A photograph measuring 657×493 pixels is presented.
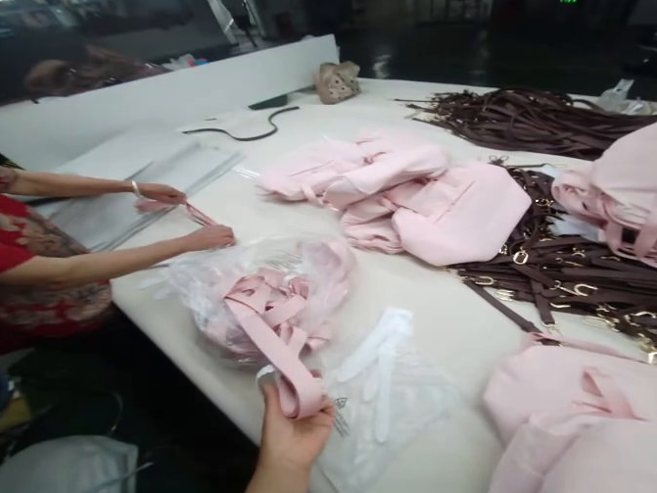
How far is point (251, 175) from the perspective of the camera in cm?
106.4

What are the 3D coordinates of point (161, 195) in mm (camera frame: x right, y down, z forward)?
(-470, -197, 957)

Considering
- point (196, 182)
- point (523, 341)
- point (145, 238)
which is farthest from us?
point (196, 182)

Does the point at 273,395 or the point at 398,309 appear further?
the point at 398,309

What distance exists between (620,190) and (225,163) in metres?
1.170

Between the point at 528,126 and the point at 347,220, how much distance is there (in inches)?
30.18

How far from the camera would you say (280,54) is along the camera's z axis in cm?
151.2

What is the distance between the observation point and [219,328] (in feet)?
1.729

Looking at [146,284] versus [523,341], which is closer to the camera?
[523,341]

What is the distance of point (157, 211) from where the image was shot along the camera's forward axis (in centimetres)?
100.3

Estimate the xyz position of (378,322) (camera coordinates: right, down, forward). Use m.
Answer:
(0.100, 0.192, 0.571)

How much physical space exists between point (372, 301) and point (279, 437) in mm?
314

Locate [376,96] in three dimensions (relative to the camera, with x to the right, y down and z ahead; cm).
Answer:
(26.0, -104.3, 153.3)

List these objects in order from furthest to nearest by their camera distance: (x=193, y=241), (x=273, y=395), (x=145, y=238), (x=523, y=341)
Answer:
(x=145, y=238) → (x=193, y=241) → (x=523, y=341) → (x=273, y=395)

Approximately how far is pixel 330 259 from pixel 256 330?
0.213 m

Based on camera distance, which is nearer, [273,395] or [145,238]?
[273,395]

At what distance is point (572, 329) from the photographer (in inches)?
18.88

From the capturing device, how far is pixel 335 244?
0.658 metres

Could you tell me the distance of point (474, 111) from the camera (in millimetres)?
1056

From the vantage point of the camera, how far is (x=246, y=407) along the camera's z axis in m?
0.537

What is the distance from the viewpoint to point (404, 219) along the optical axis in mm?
656

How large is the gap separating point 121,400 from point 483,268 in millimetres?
1654

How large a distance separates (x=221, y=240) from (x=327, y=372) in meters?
0.482
